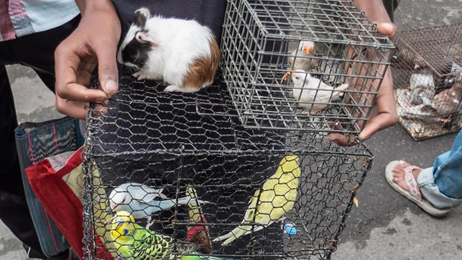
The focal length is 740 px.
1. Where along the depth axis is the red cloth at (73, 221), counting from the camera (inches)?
60.3 inches
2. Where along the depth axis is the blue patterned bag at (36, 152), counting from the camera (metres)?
1.651 metres
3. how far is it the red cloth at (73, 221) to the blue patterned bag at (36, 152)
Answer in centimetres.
21.4 centimetres
